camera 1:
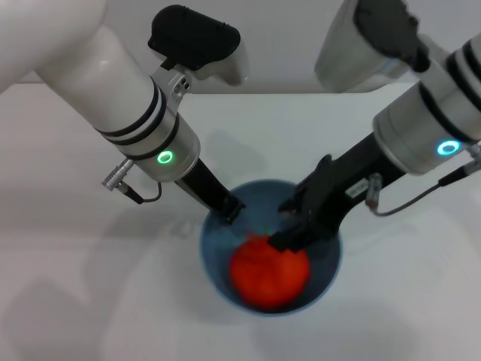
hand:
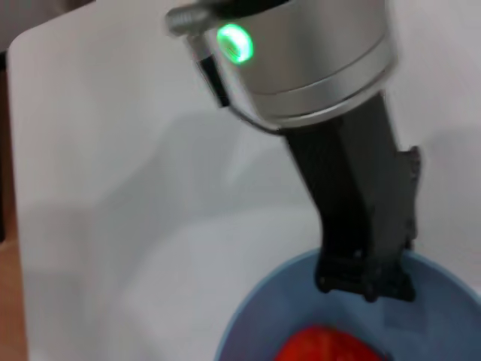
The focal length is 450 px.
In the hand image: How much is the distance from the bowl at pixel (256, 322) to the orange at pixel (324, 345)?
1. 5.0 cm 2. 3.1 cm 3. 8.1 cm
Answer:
1
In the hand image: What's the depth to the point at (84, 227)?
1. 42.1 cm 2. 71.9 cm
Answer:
1
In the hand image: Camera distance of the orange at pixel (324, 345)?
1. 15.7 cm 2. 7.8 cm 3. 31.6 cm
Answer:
3
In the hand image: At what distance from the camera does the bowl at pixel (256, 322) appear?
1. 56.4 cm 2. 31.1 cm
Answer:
2
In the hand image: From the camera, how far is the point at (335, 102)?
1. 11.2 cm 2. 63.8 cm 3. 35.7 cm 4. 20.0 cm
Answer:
4
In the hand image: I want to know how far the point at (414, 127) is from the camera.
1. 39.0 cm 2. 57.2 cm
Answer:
1
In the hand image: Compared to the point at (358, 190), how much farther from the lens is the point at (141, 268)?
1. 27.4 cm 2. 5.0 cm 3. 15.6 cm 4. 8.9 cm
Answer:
3
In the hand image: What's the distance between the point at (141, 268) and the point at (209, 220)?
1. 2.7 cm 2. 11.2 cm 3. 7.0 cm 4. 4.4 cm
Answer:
3
